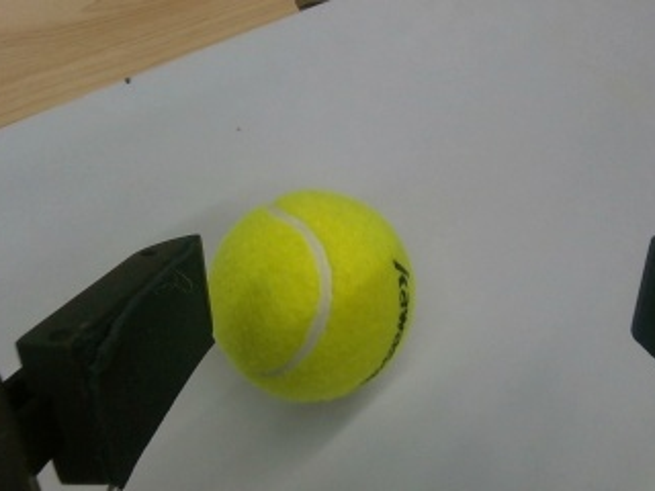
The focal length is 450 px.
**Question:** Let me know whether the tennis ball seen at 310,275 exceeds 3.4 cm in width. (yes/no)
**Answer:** yes

